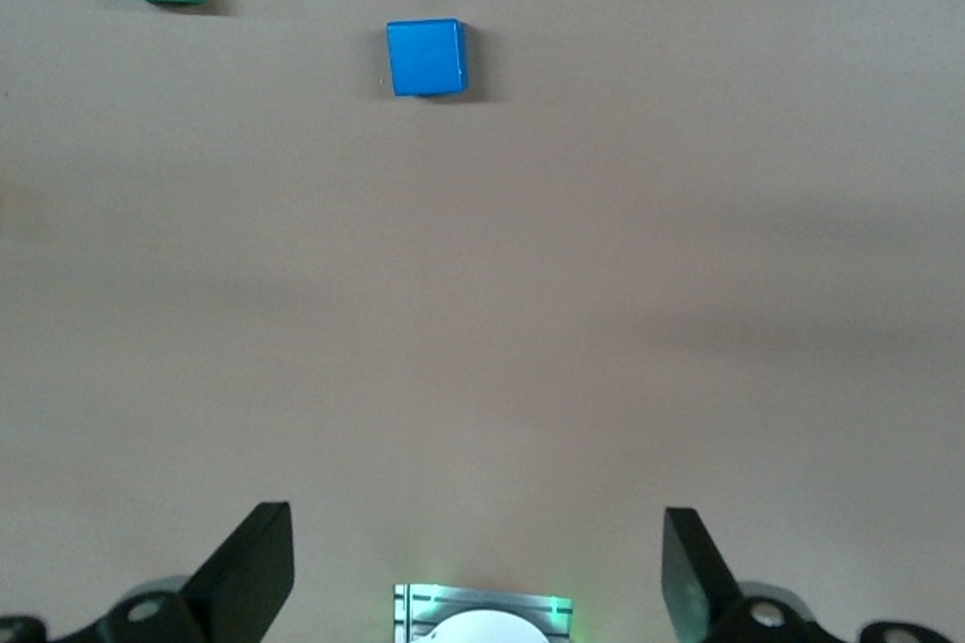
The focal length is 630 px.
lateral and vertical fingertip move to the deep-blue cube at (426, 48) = 5.7cm left and 19.7cm up
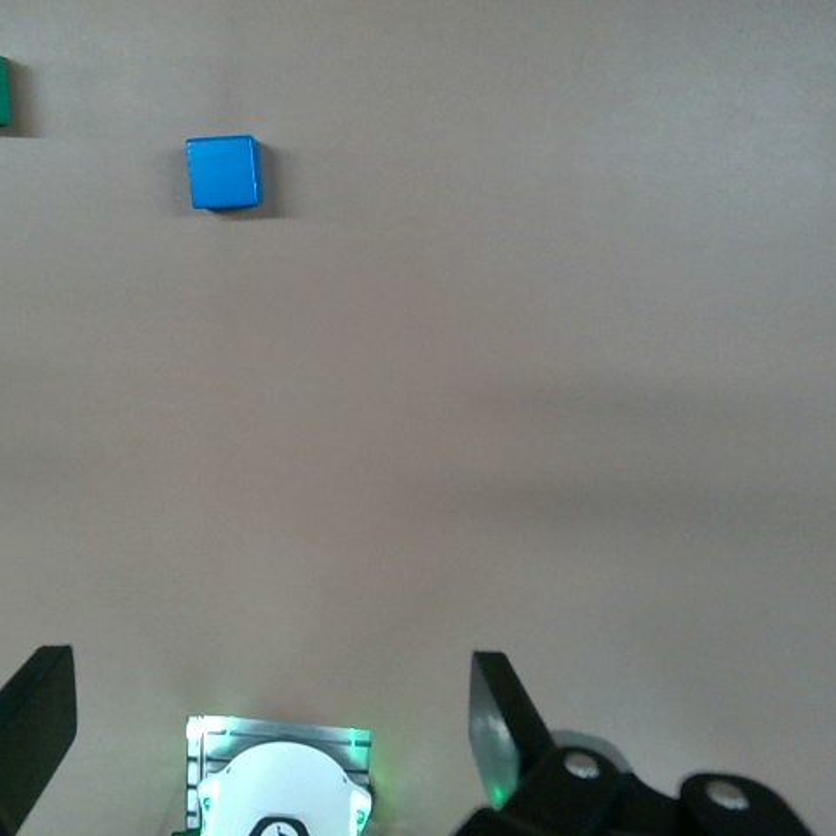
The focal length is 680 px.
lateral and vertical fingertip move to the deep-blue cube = 5.9cm left and 20.8cm up
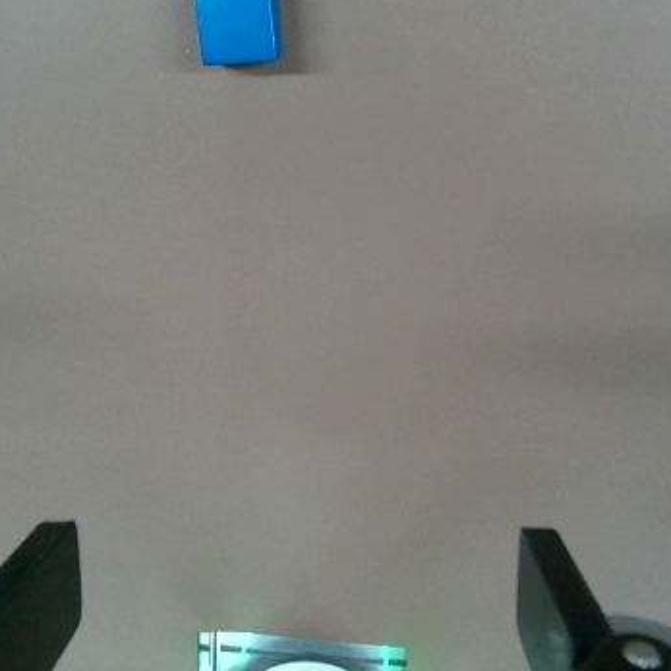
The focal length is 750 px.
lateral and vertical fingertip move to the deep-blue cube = 6.2cm left and 18.9cm up
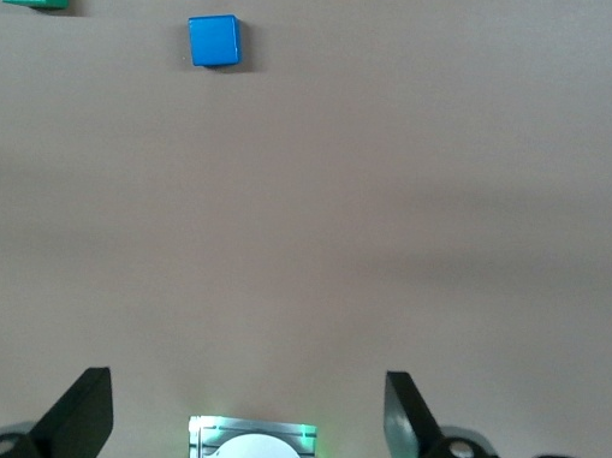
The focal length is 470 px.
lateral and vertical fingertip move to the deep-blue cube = 6.0cm left and 20.6cm up
